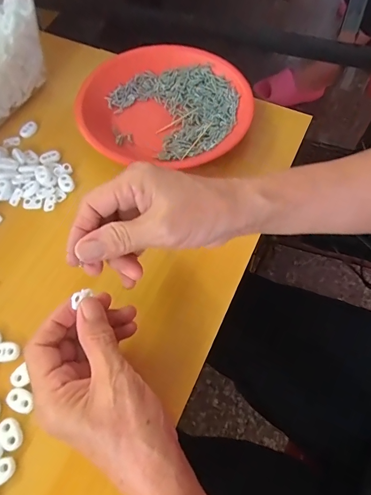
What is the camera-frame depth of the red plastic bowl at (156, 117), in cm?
41.9
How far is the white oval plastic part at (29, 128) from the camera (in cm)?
41.3
